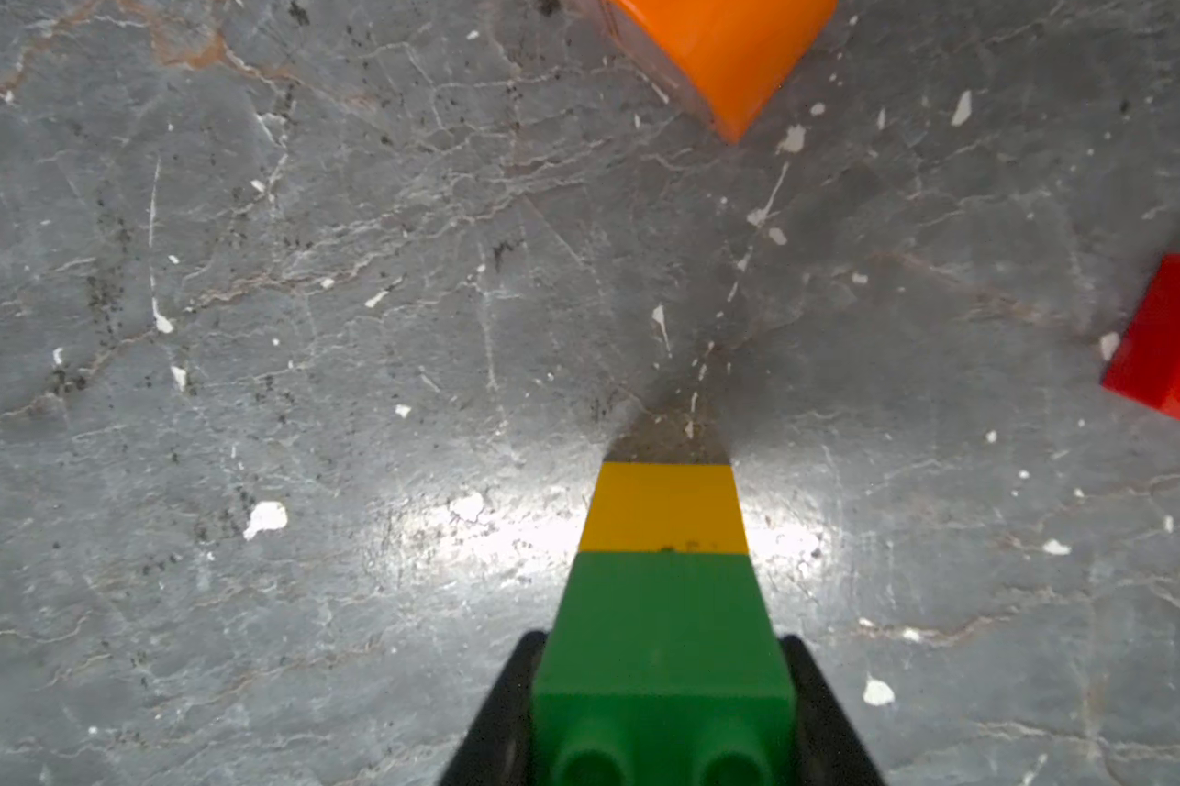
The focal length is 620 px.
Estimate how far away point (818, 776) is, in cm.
7.1
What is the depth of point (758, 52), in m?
0.111
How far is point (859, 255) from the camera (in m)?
0.142
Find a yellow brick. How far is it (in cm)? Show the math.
Pixel: (659, 507)
Opposite edges: (590, 506), (739, 510)
Size in pixels = sqrt((739 - 590)^2 + (510 - 506)^2) = 149 px
Actual size: about 3.1 cm
Depth = focal length * actual size / size in pixels = 620 * 3.1 / 149 = 12.9 cm
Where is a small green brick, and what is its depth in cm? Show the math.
Pixel: (665, 698)
Opposite edges: (532, 706), (794, 706)
Size in pixels = 794 - 532 = 262 px
Actual size: about 3.2 cm
Depth = focal length * actual size / size in pixels = 620 * 3.2 / 262 = 7.6 cm
